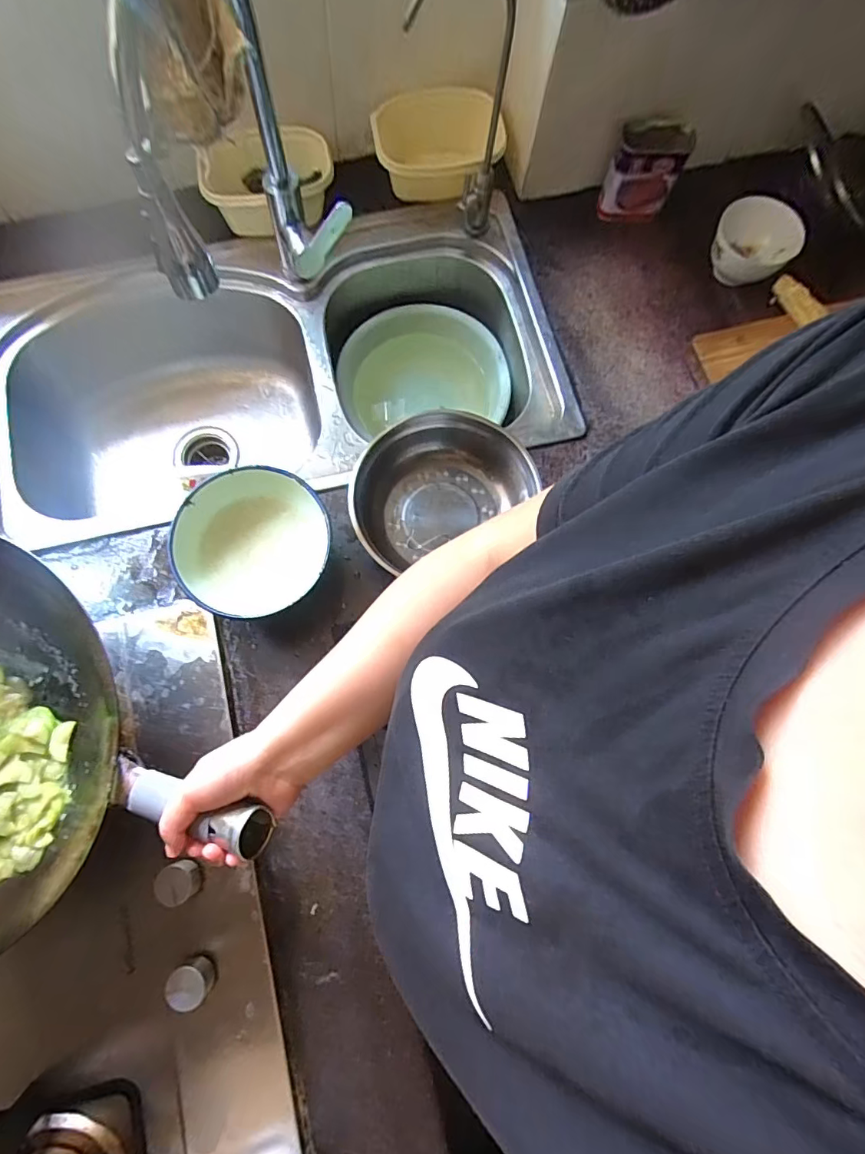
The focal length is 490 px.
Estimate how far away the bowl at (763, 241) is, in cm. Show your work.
Edge pixels: (712, 242), (805, 242)
Actual size ≈ 13.4 cm
Apparent size = 805 - 712 = 93 px
Distance from the camera = focal length × actual size / apparent size = 490 × 13.4 / 93 = 70.6 cm
